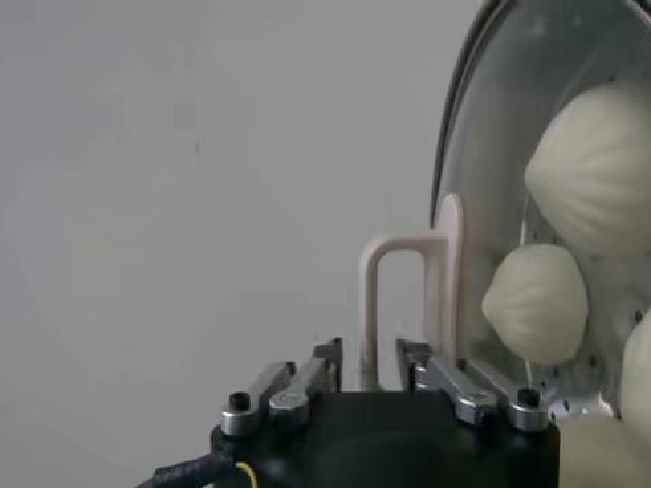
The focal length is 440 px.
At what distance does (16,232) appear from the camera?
52.6 centimetres

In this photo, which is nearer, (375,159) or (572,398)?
(572,398)

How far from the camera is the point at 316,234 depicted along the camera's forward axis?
51.5 cm

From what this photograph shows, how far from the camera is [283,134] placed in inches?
19.74

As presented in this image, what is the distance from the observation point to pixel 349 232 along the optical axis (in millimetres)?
516

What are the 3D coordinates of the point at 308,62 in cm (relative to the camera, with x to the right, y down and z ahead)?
(-1.9, -20.3, 49.5)

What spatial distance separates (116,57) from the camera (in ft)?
1.636

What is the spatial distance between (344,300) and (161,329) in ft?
0.713

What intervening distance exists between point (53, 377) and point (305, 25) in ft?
1.665

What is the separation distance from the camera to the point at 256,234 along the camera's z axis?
0.509 m

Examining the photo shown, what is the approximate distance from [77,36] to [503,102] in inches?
18.83

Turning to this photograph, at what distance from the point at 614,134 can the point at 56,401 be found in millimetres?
619

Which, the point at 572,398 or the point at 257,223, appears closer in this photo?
the point at 572,398

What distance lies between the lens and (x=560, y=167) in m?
0.186

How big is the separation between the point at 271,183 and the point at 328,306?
159 mm

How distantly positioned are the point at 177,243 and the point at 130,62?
206 mm

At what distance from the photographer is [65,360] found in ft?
1.745

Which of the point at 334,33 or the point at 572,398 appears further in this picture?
the point at 334,33

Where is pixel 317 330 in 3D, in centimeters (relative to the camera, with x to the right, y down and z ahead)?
(-0.9, 10.4, 52.4)

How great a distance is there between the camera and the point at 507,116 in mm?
270

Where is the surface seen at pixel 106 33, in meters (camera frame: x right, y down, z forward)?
(-0.244, -0.234, 0.498)
